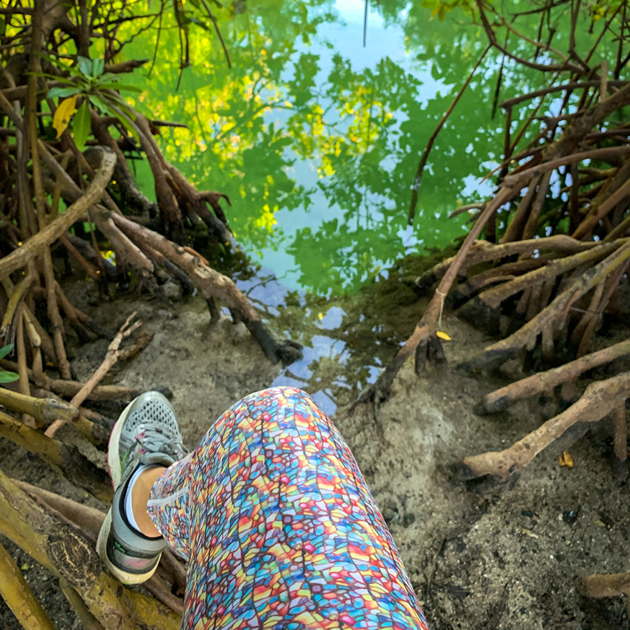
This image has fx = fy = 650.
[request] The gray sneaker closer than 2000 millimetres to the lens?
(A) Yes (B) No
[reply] A
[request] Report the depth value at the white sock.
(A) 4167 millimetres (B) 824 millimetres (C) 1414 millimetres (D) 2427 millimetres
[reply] B
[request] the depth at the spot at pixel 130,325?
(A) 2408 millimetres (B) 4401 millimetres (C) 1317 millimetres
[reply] C
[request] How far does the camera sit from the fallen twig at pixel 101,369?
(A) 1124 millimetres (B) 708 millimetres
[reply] A
